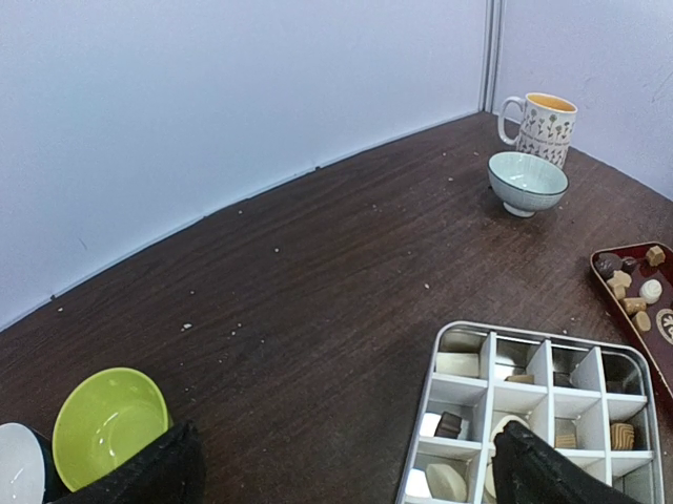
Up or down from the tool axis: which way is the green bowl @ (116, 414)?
Down
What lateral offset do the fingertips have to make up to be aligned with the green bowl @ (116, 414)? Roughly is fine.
Left by 0.20 metres
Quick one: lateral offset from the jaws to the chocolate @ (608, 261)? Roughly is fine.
Right by 0.30 metres
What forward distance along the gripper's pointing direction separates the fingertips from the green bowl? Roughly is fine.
0.10 metres
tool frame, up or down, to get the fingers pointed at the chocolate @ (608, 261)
Down
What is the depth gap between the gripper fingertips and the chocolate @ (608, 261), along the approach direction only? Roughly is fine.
0.24 metres
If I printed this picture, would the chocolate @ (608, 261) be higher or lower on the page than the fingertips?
Higher
